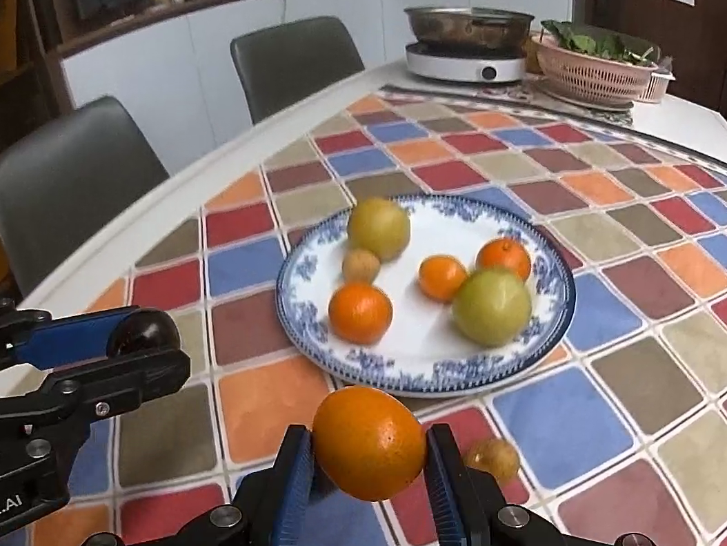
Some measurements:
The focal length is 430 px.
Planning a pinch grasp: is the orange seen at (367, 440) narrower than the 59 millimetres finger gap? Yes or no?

Yes

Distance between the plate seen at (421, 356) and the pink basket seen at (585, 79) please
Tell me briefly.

I'd say 616 millimetres.

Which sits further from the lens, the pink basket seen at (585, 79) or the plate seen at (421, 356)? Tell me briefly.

That would be the pink basket.

